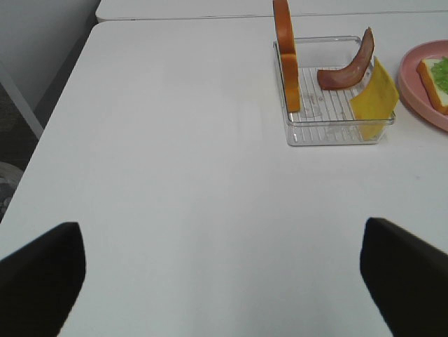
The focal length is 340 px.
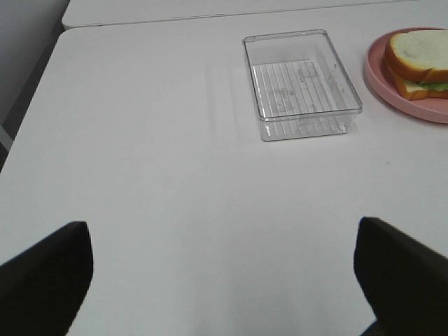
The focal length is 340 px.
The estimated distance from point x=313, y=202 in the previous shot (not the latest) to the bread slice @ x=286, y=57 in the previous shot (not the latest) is 184 mm.
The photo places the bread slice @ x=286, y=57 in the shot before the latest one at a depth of 443 mm.
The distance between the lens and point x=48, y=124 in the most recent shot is 516 mm.
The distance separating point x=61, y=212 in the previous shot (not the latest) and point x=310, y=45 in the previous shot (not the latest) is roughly 465 mm.
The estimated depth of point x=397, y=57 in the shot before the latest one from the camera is 590 mm.
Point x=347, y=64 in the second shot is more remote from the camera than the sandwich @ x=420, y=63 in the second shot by 95 mm.
